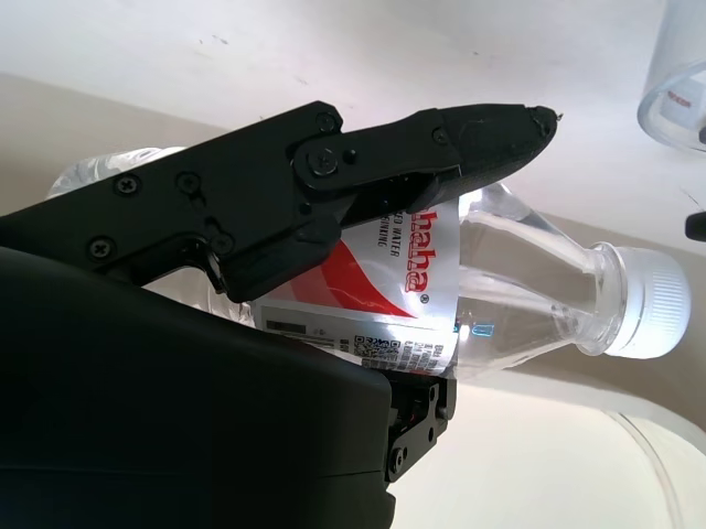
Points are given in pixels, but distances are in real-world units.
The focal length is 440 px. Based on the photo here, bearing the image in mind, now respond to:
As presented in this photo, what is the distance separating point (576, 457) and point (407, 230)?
76.7 cm

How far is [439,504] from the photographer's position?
2.304 feet

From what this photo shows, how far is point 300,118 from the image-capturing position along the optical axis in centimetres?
8.0

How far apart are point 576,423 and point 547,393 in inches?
4.61

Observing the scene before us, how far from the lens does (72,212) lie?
0.07m

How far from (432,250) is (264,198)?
44mm

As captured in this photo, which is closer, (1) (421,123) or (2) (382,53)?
(1) (421,123)

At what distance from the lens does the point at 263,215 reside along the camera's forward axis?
7.4cm

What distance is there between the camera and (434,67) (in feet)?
0.93

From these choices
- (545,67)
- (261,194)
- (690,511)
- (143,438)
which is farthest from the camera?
(690,511)

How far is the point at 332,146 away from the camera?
0.08 meters

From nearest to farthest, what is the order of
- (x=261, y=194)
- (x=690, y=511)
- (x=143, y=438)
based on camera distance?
(x=143, y=438) < (x=261, y=194) < (x=690, y=511)

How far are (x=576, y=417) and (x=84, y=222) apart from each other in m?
0.81

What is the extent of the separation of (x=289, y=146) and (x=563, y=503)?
81.0 cm

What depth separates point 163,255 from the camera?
72 mm

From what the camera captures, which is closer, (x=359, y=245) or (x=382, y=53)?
(x=359, y=245)

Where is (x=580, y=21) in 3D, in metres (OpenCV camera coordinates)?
(0.107, -0.119, 0.209)

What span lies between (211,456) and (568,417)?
790 millimetres

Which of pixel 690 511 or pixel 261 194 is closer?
pixel 261 194

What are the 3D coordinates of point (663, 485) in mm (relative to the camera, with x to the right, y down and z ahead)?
(479, 349, 683)

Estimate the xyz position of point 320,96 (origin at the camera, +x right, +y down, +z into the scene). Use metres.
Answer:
(-0.035, -0.142, 0.362)

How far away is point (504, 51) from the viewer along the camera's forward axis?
0.25 m

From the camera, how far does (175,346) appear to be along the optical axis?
0.06 metres
